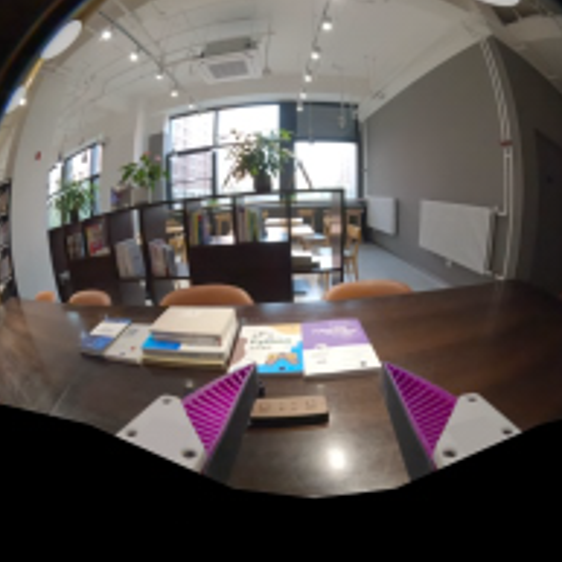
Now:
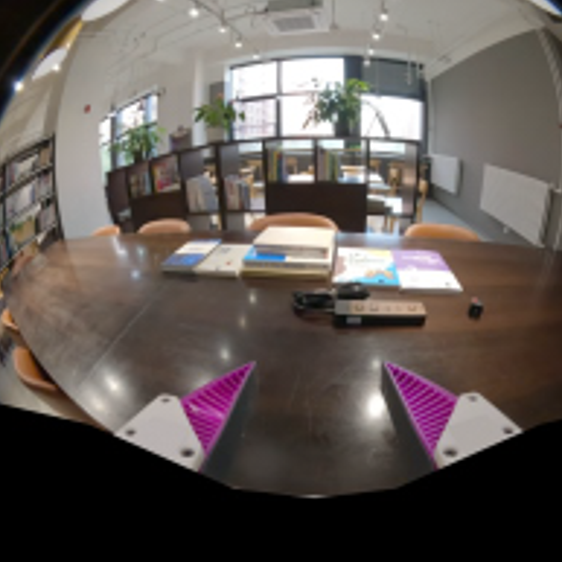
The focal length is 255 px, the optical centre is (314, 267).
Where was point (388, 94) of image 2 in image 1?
[321, 139]
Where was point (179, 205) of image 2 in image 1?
[110, 269]
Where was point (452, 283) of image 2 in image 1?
[369, 360]
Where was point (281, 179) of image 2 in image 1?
[202, 242]
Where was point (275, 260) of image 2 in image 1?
[170, 349]
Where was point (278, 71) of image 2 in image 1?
[214, 121]
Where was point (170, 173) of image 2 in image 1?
[101, 235]
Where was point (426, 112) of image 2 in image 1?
[360, 153]
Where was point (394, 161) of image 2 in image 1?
[327, 209]
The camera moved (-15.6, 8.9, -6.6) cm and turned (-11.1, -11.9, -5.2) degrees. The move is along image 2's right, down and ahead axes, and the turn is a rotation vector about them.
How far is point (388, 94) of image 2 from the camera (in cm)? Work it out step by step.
In image 1: (321, 139)
Lens distortion: too large to triangulate
Depth by eye ~ 515.1 cm
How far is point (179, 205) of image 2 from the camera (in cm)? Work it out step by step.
In image 1: (110, 269)
Lens distortion: too large to triangulate
Depth by eye ~ 205.4 cm
